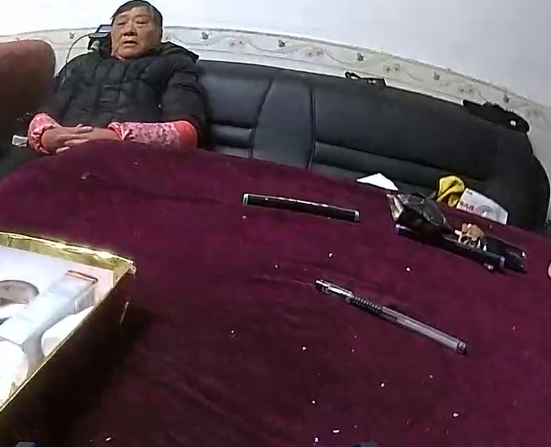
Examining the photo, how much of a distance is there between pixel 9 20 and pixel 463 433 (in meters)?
2.185

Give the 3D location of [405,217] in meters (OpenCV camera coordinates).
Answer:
(0.162, -0.013, 0.564)

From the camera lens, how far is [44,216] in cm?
46.9

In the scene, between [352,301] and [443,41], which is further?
[443,41]

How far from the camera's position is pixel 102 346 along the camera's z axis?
0.291m

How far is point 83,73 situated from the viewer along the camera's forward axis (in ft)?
4.407

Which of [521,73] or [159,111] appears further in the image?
[521,73]

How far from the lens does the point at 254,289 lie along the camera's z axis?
0.395 metres

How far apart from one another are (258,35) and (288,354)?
5.096 ft

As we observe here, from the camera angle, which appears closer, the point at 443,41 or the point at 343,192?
the point at 343,192

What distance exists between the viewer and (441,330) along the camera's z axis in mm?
383

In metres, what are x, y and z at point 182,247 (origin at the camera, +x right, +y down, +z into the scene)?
(-0.091, 0.023, 0.444)

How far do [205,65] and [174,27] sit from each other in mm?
271

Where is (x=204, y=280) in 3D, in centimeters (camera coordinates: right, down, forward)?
(-6.1, 5.0, 39.4)

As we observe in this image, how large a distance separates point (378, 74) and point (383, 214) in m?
1.181

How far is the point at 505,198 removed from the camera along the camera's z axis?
144.1 centimetres

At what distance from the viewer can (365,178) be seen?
1.423 metres

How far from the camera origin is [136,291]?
364 millimetres

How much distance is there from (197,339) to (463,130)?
142.2cm

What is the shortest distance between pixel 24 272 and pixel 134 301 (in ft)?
0.316

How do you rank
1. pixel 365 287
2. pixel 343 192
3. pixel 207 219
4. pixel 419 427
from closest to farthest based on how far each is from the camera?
pixel 419 427 < pixel 365 287 < pixel 207 219 < pixel 343 192

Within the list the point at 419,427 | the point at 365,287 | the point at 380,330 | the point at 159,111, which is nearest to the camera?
the point at 419,427

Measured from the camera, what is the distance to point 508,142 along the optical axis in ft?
4.784
